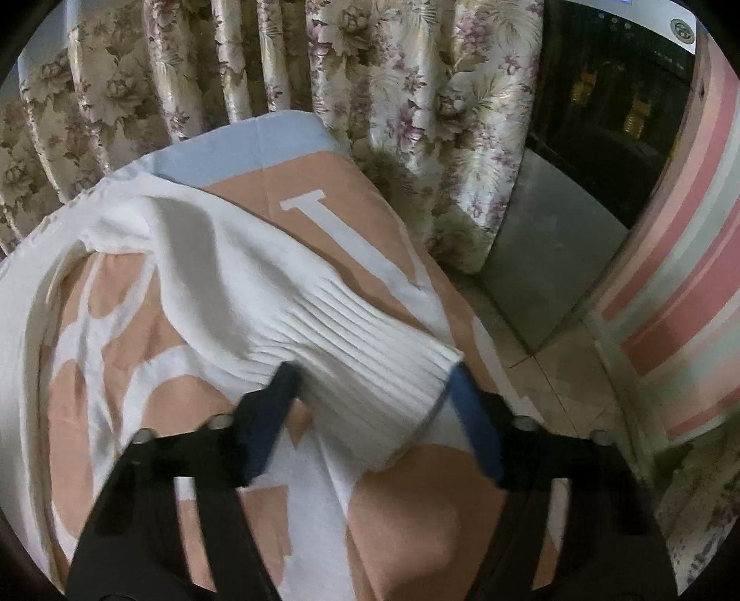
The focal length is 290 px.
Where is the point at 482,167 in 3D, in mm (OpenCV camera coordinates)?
(269, -307, 599)

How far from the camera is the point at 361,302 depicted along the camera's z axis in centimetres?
14.4

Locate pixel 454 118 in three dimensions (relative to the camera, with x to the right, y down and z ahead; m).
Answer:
(0.183, -0.382, 0.512)

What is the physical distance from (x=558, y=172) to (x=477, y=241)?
32.0 cm

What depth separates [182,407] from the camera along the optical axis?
0.365 ft

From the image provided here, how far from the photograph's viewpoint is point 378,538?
3.14 inches

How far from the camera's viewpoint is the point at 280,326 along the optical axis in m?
0.136

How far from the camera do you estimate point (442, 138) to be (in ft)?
1.765

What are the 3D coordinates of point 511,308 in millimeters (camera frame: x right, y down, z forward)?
(430, 40, 794)

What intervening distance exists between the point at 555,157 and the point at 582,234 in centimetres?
18.1

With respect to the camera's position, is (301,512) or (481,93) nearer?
(301,512)

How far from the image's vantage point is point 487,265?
0.827 m

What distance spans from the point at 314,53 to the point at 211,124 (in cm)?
27.7

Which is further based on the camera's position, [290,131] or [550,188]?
[550,188]

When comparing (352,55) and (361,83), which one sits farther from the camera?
(361,83)

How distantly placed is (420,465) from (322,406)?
1.91 inches

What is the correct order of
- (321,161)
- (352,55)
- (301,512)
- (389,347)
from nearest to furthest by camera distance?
1. (301,512)
2. (389,347)
3. (321,161)
4. (352,55)

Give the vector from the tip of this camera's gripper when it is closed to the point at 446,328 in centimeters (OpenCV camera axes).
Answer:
(3.9, -1.9, 1.7)

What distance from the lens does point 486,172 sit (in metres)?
0.603

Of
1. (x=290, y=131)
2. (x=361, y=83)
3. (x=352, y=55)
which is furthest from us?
(x=361, y=83)

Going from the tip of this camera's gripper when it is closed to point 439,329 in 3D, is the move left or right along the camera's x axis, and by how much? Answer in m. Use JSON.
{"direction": "right", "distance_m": 0.035}

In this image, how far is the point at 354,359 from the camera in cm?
12.6

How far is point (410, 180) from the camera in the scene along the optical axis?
60.4 cm

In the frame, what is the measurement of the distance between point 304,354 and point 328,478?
0.057m

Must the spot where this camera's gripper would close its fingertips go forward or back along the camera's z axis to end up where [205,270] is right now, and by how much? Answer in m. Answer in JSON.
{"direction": "forward", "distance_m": 0.026}

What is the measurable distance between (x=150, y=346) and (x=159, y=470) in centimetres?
11.2

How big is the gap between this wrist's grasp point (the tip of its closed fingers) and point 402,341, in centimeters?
2.1
